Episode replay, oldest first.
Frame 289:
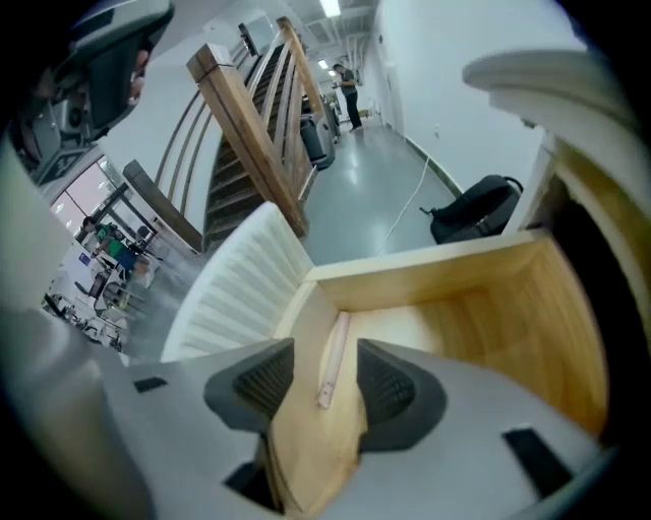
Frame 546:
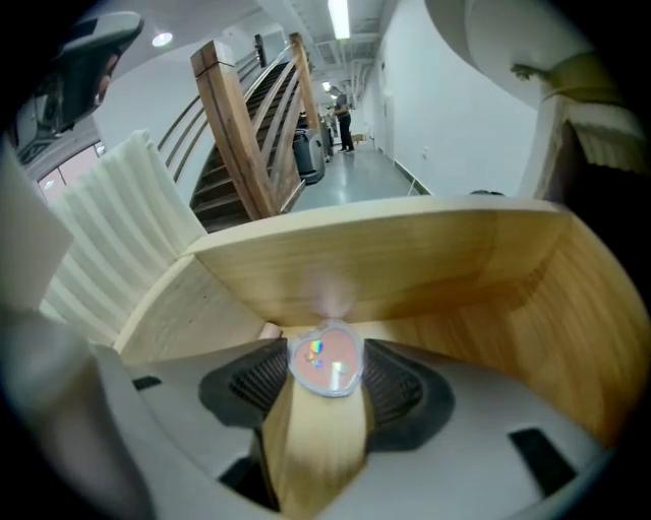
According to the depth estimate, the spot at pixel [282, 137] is 1.22 metres from the camera.
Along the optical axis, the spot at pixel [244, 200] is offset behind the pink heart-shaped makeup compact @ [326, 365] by 0.76 metres.
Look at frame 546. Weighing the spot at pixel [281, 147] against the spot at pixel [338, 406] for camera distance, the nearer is the spot at pixel [338, 406].
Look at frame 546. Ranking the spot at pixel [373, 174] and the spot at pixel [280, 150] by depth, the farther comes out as the spot at pixel [373, 174].
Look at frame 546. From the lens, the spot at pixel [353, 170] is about 2.16 metres away.
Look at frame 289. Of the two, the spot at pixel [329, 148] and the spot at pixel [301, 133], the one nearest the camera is the spot at pixel [301, 133].
